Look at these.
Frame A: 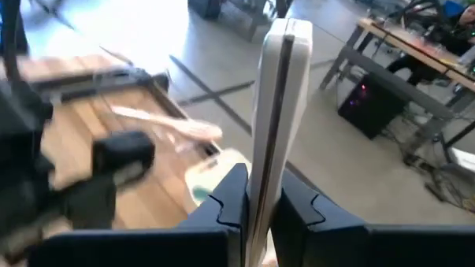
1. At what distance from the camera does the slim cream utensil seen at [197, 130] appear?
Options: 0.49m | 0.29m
0.49m
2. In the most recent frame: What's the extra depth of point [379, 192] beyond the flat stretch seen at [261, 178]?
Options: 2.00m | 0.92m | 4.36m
2.00m
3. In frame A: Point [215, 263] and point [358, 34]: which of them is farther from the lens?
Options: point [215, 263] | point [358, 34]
point [358, 34]
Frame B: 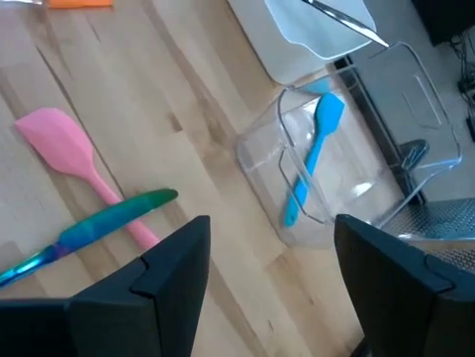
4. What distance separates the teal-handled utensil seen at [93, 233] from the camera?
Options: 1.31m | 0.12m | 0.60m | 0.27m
0.27m
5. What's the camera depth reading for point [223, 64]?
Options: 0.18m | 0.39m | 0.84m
0.39m
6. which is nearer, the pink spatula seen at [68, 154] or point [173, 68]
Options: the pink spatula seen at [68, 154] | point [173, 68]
the pink spatula seen at [68, 154]
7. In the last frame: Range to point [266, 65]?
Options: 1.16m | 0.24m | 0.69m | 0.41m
0.41m
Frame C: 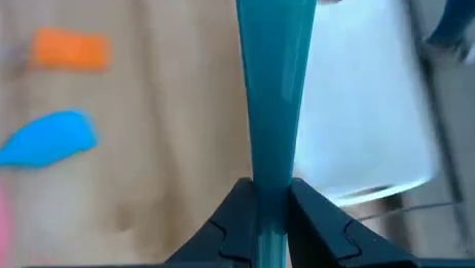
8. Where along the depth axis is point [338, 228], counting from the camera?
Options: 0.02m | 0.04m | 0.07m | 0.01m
0.07m
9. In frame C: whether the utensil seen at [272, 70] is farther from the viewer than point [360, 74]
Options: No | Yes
No
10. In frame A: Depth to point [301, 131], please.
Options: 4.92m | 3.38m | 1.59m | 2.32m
2.32m
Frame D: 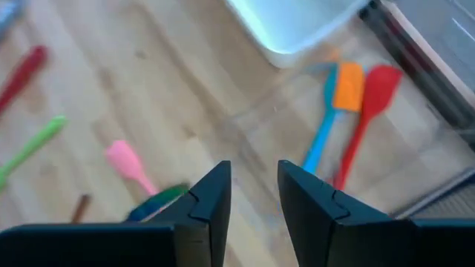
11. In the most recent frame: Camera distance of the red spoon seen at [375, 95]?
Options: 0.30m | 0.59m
0.30m
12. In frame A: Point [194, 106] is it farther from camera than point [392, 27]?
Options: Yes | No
No
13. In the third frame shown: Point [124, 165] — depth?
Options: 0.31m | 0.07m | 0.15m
0.31m
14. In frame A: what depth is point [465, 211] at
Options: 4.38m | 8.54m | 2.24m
2.24m
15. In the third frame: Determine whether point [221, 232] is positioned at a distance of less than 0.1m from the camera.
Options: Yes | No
Yes
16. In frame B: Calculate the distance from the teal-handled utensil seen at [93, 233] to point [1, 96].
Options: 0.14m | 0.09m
0.14m
